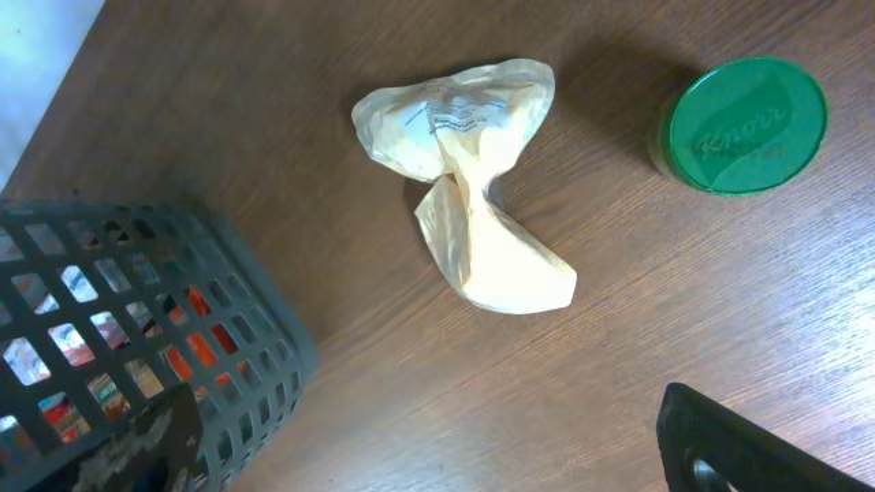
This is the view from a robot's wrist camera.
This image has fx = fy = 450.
the green-lidded jar in-plane end effector correction: Right 148 millimeters, then up 29 millimeters.
finger-to-pale bag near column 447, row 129 gap: 204 millimeters.
approach-axis distance from the jaw tips to the green-lidded jar: 147 millimeters.
